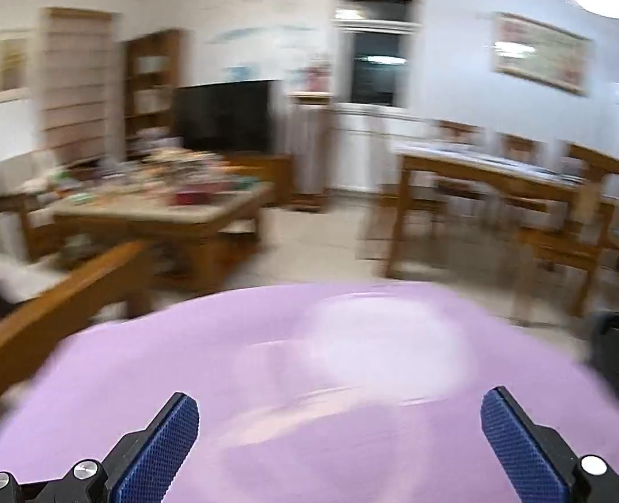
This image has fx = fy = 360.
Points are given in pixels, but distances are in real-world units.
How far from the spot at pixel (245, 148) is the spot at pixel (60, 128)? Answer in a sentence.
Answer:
The distance from the spot at pixel (60, 128) to the spot at pixel (245, 148) is 2.2 metres.
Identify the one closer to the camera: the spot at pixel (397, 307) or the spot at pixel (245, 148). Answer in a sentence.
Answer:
From the camera's viewpoint, the closer of the spot at pixel (397, 307) and the spot at pixel (245, 148) is the spot at pixel (397, 307).
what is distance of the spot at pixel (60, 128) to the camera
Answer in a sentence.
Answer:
From the look of it, the spot at pixel (60, 128) is 3.2 metres from the camera.
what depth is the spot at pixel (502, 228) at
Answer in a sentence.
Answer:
The camera depth at the spot at pixel (502, 228) is 3.2 metres.
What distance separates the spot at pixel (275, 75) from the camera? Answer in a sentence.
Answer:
Relative to the camera, the spot at pixel (275, 75) sits at a depth of 3.8 metres.
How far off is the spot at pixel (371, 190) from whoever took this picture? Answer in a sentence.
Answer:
The spot at pixel (371, 190) has a depth from the camera of 3.9 metres.
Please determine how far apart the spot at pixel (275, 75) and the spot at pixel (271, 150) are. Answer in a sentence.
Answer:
The segment joining the spot at pixel (275, 75) and the spot at pixel (271, 150) has a length of 1.0 metres.
